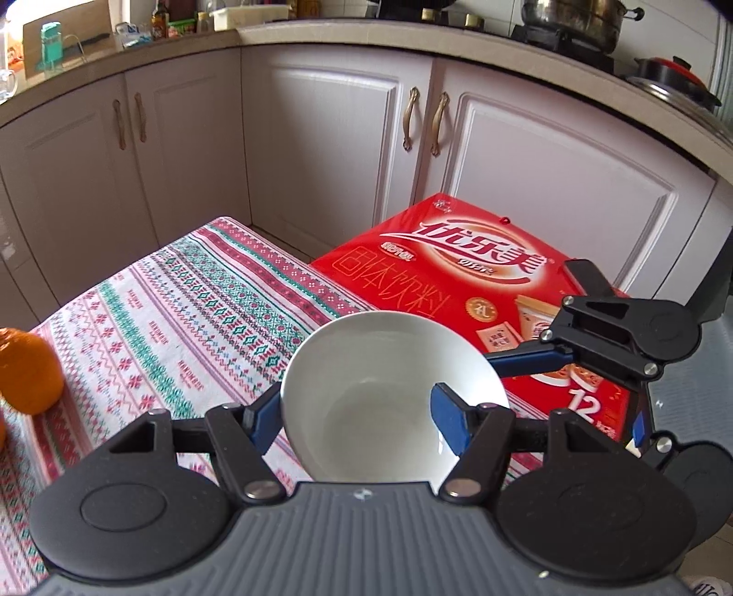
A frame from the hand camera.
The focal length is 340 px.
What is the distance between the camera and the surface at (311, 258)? Roughly 111.3cm.
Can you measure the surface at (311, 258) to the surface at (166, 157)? It's about 57.0cm.
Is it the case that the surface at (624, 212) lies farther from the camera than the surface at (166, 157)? no
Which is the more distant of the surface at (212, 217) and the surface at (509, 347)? The surface at (212, 217) is farther.
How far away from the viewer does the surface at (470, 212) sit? That's 55.2cm.
